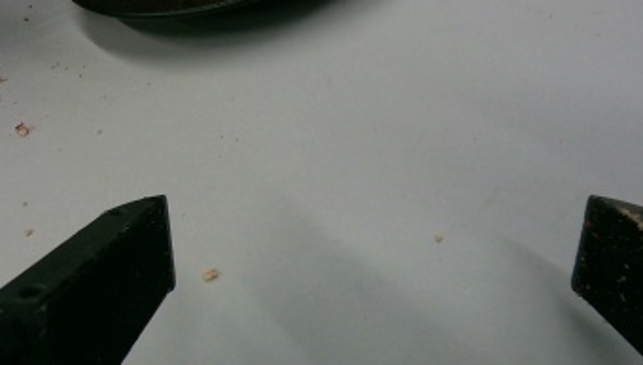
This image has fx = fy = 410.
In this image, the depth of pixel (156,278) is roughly 8.2 centimeters.
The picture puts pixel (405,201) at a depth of 12.6 centimeters.
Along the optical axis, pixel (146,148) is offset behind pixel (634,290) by 9.5 centimeters.
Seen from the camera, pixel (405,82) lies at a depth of 15.3 centimeters.
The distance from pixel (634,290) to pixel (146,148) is 15.6 centimeters.
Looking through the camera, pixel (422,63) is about 15.7 centimeters away.
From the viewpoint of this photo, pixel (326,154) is 14.2 centimeters away.
